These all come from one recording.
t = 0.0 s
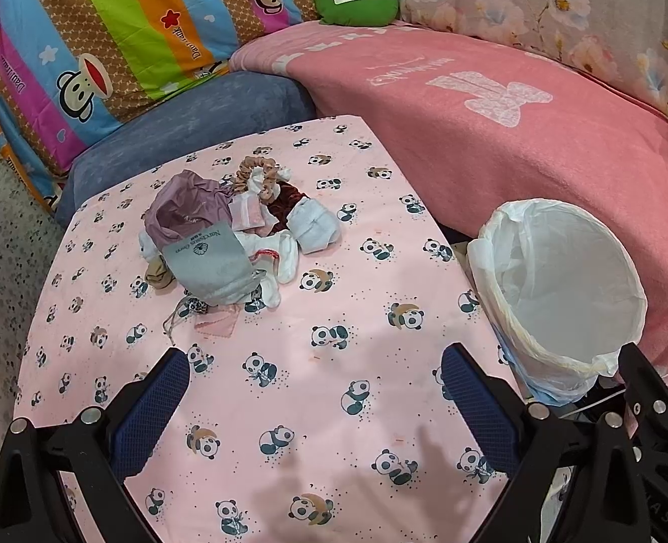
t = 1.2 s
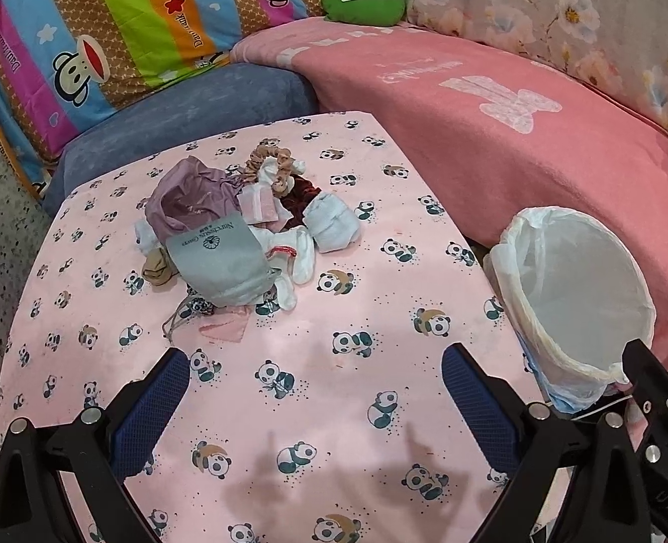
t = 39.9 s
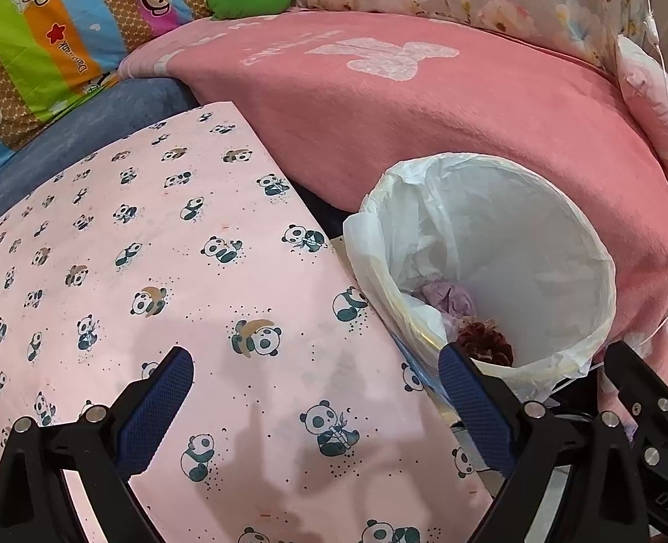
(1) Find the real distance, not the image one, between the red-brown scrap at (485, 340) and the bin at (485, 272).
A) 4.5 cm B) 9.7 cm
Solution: B) 9.7 cm
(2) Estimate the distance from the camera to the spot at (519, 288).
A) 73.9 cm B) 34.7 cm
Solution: B) 34.7 cm
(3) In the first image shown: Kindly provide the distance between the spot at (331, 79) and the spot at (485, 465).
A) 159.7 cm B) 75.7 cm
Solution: B) 75.7 cm
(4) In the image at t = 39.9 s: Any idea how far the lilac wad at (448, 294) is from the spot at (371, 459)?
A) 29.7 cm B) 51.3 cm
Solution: A) 29.7 cm
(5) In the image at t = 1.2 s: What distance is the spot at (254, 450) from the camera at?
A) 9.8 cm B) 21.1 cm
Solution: B) 21.1 cm
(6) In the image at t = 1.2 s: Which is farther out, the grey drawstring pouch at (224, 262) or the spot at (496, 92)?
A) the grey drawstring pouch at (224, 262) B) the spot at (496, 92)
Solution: B) the spot at (496, 92)
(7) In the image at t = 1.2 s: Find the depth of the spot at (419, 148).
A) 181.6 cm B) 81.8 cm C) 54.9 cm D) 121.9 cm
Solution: C) 54.9 cm
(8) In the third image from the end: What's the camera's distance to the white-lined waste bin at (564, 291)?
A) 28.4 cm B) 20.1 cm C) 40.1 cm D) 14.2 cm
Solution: C) 40.1 cm
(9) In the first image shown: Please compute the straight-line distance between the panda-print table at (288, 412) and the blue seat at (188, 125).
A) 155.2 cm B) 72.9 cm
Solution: B) 72.9 cm
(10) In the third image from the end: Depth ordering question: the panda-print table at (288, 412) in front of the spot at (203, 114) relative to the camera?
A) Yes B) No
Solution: A) Yes
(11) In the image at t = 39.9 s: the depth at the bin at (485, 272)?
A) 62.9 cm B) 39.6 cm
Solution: B) 39.6 cm
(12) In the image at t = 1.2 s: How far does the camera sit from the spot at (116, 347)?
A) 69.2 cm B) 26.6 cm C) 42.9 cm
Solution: B) 26.6 cm
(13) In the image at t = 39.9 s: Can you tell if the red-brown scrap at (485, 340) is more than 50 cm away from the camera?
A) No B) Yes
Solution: A) No
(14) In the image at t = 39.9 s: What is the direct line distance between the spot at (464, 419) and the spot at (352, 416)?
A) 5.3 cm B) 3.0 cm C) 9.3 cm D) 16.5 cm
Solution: C) 9.3 cm
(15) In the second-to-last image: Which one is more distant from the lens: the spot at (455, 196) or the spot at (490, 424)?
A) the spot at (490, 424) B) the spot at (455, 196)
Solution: B) the spot at (455, 196)
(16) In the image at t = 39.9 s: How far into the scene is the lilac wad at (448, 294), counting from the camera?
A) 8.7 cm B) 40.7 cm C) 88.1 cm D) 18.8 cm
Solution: B) 40.7 cm
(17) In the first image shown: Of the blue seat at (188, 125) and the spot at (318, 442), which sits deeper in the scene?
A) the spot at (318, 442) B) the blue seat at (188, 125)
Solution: B) the blue seat at (188, 125)
